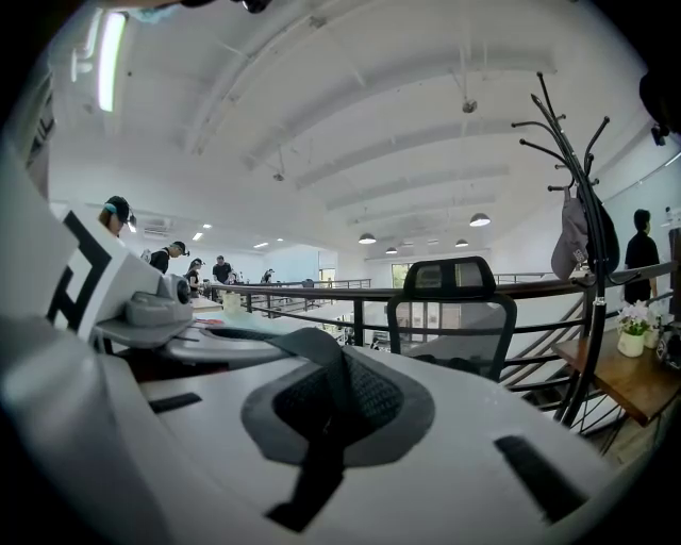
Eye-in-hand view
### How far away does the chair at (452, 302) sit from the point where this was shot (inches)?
about 22.2 inches

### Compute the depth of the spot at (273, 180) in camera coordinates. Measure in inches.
about 133.5 inches

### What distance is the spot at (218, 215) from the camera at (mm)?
about 4005 millimetres

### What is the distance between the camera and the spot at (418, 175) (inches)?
about 132.5 inches

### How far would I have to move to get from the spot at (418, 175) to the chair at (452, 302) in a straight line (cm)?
about 395.2 centimetres

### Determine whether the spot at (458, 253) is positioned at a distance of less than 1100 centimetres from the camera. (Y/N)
Y

